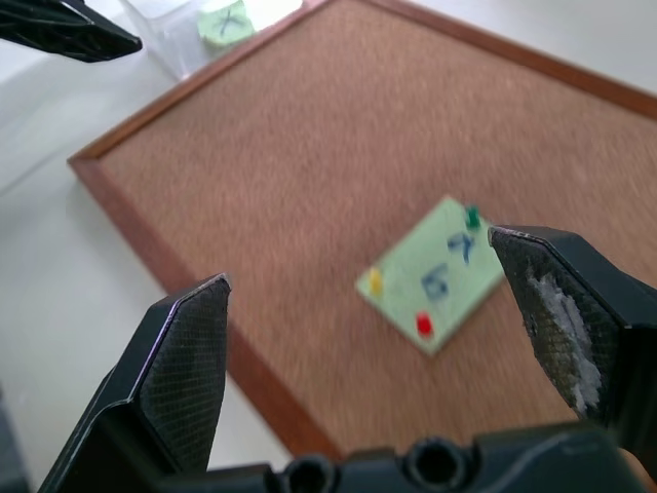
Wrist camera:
How wide does the green note at (441,271) measure?
a: 5 cm b: 12 cm
a
need distance the brown tray at (288,163) to the tiny red-headed pushpin at (423,320)
a: 29 cm b: 59 cm c: 14 cm d: 122 cm
c
distance camera the yellow pushpin at (375,277)
a: 22 cm b: 48 cm
a
